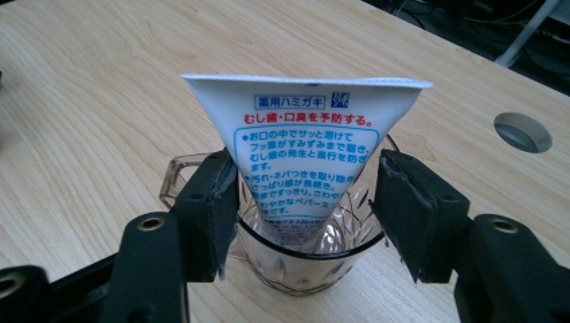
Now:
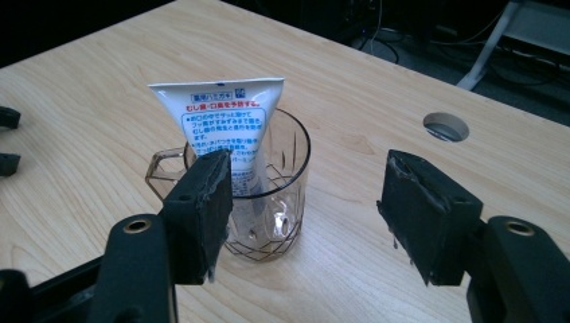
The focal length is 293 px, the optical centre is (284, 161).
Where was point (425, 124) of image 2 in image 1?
[495, 126]
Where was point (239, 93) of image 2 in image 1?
[339, 100]
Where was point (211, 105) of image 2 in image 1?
[286, 116]
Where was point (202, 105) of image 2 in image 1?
[271, 115]
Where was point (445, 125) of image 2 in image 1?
[516, 128]
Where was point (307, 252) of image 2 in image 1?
[355, 286]
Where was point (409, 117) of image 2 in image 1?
[476, 116]
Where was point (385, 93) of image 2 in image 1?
[446, 82]
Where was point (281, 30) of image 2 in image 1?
out of view
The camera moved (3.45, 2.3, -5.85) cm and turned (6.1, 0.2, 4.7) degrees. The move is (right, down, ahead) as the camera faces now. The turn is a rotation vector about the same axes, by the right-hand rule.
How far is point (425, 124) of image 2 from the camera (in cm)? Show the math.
In image 1: (495, 126)
Lens distortion: small
Corrected for the turn = (495, 126) rotated by (-6.1, -0.2, -4.7) degrees = (489, 140)
Parallax in x = 489 − 425 = 64 px
Pixels from centre = 489 − 284 = 205 px
Depth = (focal length × move right − pixels from centre × move ahead) / parallax = (293 × 3.45 − 205 × (-5.85)) / 64 = (1010.85 − (-1199.25)) / 64 = 2210.1 / 64 = 34.5 cm
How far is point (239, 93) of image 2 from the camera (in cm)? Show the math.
In image 1: (339, 100)
Lens distortion: small
Corrected for the turn = (339, 100) rotated by (-6.1, -0.2, -4.7) degrees = (333, 128)
Parallax in x = 333 − 239 = 94 px
Pixels from centre = 333 − 284 = 49 px
Depth = (focal length × move right − pixels from centre × move ahead) / parallax = (293 × 3.45 − 49 × (-5.85)) / 94 = (1010.85 − (-286.65)) / 94 = 1297.5 / 94 = 13.8 cm
